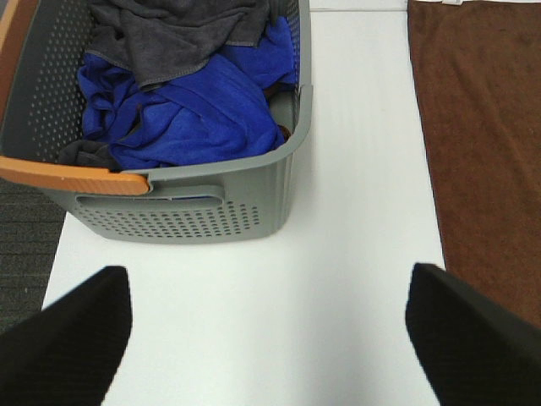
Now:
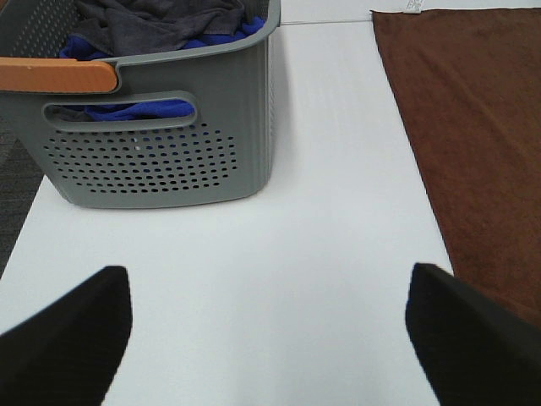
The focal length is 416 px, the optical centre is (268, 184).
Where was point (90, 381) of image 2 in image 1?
on the gripper
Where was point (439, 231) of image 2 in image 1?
hidden
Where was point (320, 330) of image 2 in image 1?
[329, 382]
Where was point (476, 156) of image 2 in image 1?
[494, 201]
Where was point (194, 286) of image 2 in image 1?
[217, 328]
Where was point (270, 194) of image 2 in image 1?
[288, 232]
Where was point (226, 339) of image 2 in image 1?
[246, 384]
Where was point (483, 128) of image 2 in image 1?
[507, 166]
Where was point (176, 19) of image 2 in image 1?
[196, 22]
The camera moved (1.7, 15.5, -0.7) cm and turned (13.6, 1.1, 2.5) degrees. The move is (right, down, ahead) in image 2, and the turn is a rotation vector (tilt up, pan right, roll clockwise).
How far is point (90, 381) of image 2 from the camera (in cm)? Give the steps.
In image 1: it moves with the camera, so can't triangulate
Estimated depth ≈ 9.6 cm
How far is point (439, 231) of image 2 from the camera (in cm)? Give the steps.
In image 1: hidden, so can't triangulate
Estimated depth ≈ 41.9 cm
